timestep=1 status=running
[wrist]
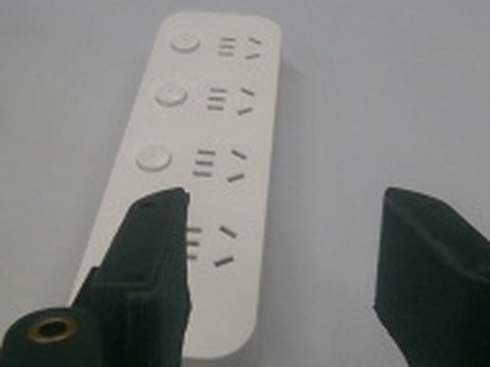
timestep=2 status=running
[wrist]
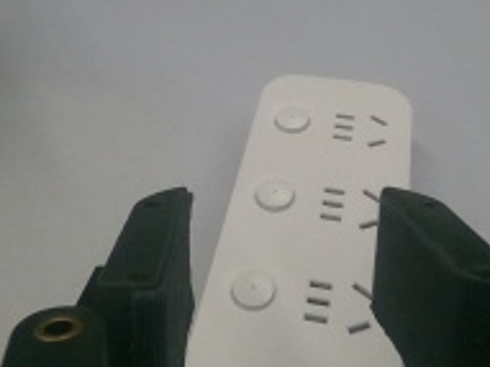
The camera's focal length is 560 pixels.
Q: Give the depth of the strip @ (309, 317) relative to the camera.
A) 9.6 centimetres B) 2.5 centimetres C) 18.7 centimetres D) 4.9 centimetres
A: C
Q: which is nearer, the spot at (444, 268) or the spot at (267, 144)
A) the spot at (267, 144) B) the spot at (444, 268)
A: B
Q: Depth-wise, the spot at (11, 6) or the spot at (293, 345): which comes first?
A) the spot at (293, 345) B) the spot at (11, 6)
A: A
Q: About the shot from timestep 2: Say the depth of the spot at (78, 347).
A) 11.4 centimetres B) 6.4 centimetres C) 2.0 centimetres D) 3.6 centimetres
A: B
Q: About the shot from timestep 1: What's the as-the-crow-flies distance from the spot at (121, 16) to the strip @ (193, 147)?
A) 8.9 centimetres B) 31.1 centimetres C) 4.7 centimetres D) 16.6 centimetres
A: D
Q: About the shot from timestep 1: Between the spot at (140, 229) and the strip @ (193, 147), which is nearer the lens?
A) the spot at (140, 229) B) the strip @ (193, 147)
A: A
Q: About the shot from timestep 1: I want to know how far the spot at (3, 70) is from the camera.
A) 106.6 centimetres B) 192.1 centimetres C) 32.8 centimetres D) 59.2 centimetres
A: C
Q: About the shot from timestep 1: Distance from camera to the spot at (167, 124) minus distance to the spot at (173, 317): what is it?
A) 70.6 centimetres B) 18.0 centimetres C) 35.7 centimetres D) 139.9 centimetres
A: B
